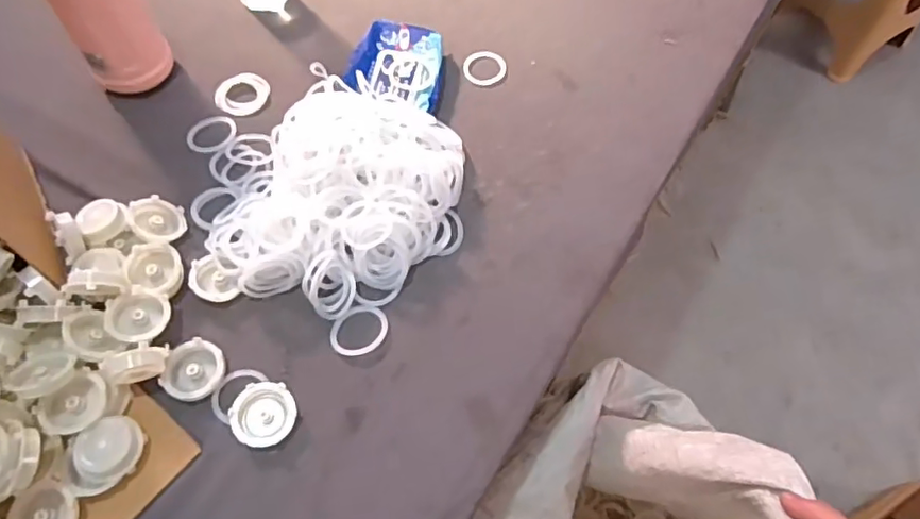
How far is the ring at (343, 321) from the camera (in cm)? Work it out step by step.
Endpoints: (330, 331), (388, 331)
True span ≈ 6.0 cm
Apparent span = 388 − 330 = 58 px
Focal length ≈ 620 px
Depth = focal length × true span ÷ apparent span = 620 × 6.0 ÷ 58 = 64.1 cm
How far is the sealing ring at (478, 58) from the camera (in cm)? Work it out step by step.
Endpoints: (462, 68), (507, 68)
True span ≈ 6.1 cm
Apparent span = 507 − 462 = 45 px
Depth = focal length × true span ÷ apparent span = 620 × 6.1 ÷ 45 = 84.0 cm
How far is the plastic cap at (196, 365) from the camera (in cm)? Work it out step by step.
Endpoints: (207, 341), (181, 401)
True span ≈ 6.4 cm
Apparent span = √((207 − 181)² + (401 − 341)²) = 65 px
Depth = focal length × true span ÷ apparent span = 620 × 6.4 ÷ 65 = 61.0 cm
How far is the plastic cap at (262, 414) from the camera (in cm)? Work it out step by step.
Endpoints: (227, 414), (297, 414)
True span ≈ 6.7 cm
Apparent span = 297 − 227 = 70 px
Depth = focal length × true span ÷ apparent span = 620 × 6.7 ÷ 70 = 59.3 cm
